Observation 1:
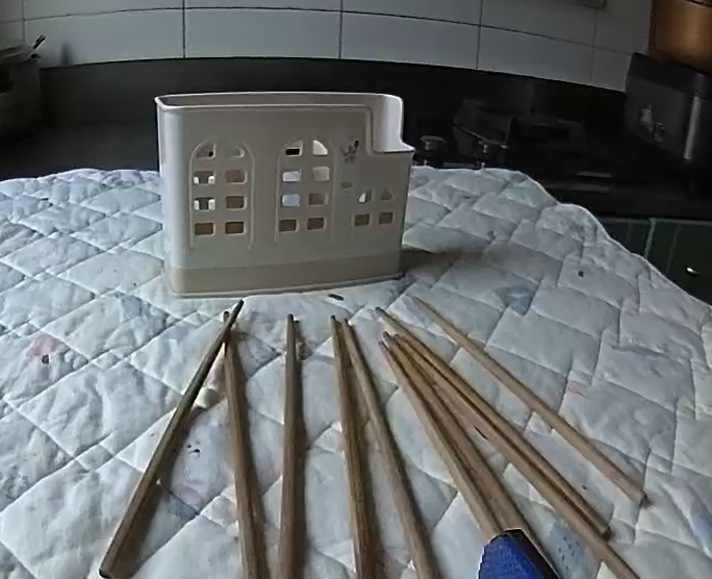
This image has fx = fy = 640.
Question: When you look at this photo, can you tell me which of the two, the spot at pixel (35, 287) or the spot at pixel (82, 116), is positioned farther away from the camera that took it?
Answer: The spot at pixel (82, 116) lies farther out.

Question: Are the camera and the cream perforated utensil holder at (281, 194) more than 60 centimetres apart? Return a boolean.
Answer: False

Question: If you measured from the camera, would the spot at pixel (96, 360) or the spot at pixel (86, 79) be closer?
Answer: The spot at pixel (96, 360) is closer to the camera.

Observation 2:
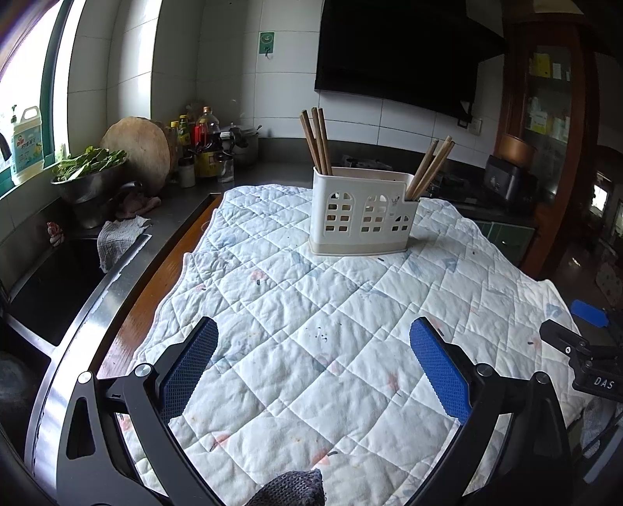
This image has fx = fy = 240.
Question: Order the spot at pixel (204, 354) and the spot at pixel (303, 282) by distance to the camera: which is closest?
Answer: The spot at pixel (204, 354) is closer.

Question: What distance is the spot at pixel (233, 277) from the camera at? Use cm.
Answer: It's roughly 35.2 centimetres from the lens.

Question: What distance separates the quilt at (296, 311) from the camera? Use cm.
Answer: The depth is 30.4 centimetres.

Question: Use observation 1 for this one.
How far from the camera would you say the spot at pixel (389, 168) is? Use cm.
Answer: The spot at pixel (389, 168) sits about 48.5 centimetres away.

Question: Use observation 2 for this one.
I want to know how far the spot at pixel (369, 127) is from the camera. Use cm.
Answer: About 111.0 centimetres.

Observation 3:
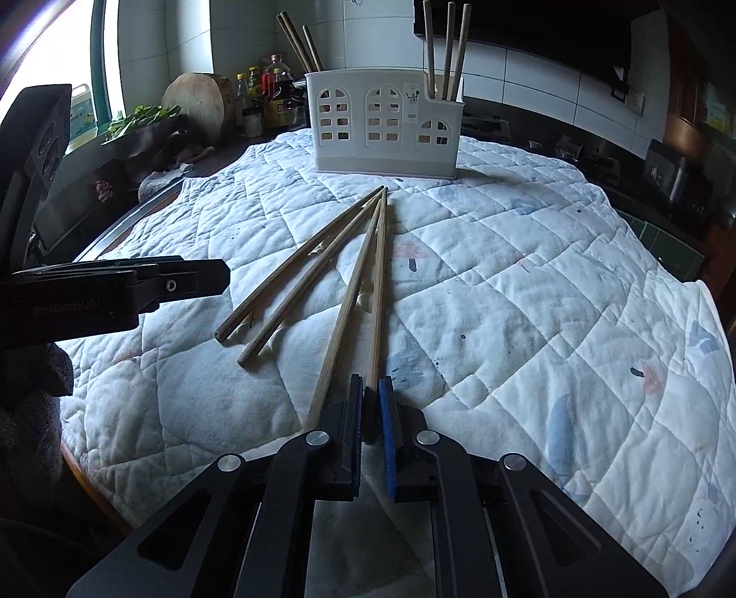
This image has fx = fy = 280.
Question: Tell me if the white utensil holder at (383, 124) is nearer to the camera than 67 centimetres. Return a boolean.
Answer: True

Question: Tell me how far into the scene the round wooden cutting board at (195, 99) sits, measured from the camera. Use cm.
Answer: 54.7 centimetres or so.

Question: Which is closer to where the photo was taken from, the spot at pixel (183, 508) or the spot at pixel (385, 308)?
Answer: The spot at pixel (183, 508), I think.

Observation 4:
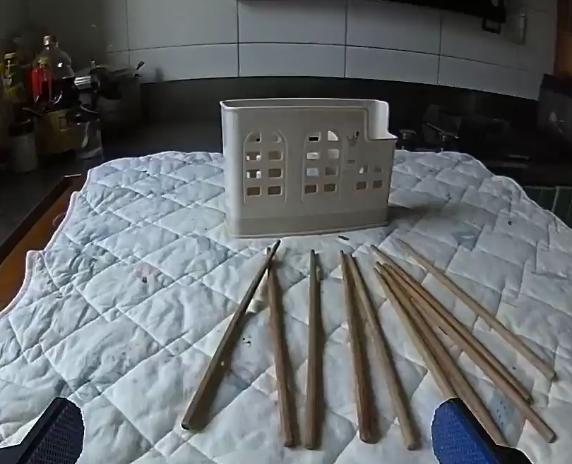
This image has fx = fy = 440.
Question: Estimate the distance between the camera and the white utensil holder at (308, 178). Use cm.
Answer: That's 45.8 centimetres.

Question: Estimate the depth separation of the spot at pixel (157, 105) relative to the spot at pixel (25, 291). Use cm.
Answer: 84.3 centimetres farther.

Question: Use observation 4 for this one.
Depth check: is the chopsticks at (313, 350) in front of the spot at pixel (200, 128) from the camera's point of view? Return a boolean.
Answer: True

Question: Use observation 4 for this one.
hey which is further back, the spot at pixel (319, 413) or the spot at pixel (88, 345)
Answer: That's the spot at pixel (88, 345).

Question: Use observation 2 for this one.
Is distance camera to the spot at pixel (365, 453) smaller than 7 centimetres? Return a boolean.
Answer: False

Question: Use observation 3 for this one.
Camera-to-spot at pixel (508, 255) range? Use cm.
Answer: Maybe 20.6 centimetres.

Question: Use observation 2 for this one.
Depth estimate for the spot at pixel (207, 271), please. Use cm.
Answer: Its depth is about 35.4 centimetres.

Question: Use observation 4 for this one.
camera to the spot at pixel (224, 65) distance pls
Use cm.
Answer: That's 123.4 centimetres.

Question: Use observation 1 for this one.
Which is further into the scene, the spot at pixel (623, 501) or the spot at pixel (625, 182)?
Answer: It would be the spot at pixel (625, 182).

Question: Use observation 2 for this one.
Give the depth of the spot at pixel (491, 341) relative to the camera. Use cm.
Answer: 26.2 centimetres, roughly.

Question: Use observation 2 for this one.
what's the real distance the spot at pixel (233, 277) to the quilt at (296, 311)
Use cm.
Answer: roughly 11.7 centimetres

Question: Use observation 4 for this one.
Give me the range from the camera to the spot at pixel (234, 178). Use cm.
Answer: The camera is 44.5 centimetres from the spot at pixel (234, 178).

